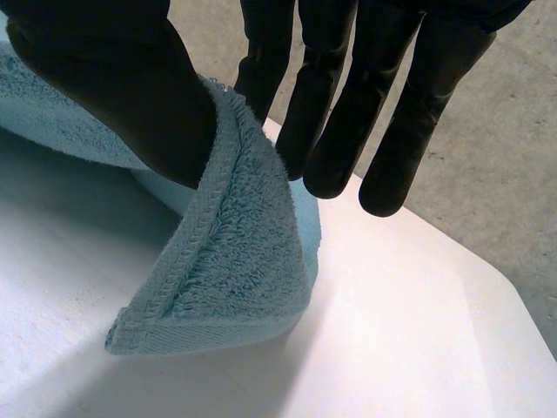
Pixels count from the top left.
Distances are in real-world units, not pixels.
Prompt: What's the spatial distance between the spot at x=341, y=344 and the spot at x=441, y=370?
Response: Close to 0.103 metres.

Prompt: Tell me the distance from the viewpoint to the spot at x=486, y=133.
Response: The depth is 0.574 metres.

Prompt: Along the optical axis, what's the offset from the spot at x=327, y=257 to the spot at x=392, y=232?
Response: 0.158 metres behind.

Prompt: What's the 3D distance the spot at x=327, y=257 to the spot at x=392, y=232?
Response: Approximately 0.197 metres.

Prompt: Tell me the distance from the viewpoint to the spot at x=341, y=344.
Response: I'd estimate 0.242 metres.

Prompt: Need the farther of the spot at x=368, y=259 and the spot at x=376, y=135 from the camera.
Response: I'd go with the spot at x=376, y=135.

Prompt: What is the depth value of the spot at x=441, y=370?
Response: Its depth is about 0.278 metres.

